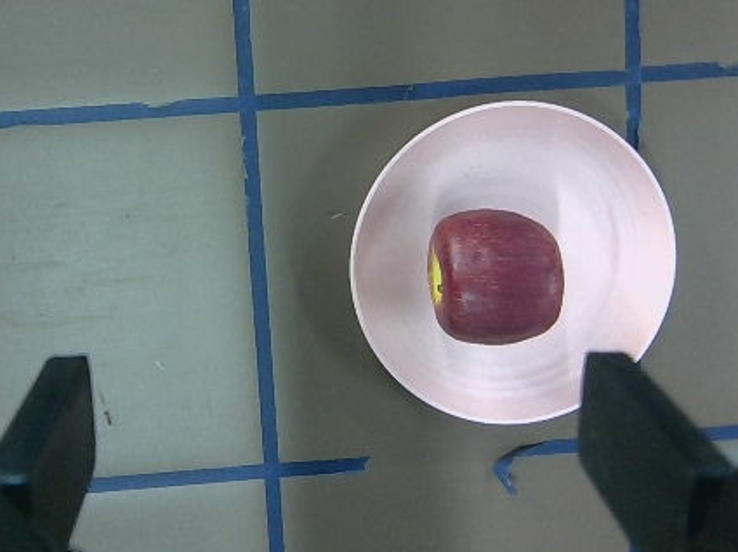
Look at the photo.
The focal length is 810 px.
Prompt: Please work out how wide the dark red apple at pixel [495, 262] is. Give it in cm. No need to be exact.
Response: 7

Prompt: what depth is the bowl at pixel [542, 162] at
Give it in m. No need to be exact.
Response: 0.50

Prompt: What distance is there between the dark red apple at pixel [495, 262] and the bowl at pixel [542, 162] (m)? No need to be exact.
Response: 0.10

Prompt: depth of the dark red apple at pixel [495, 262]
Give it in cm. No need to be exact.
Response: 43

